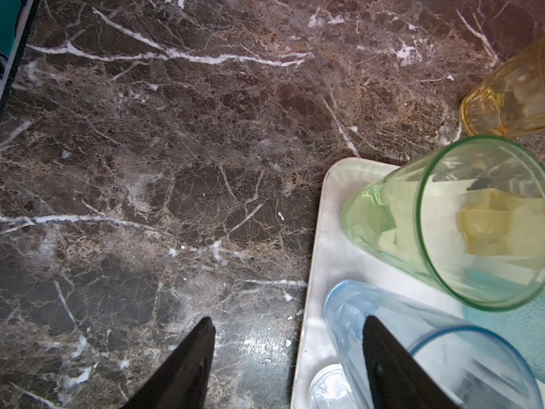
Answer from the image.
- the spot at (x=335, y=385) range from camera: 0.237 metres.
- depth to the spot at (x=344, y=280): 0.241 metres.
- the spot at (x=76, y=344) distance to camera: 0.233 metres.
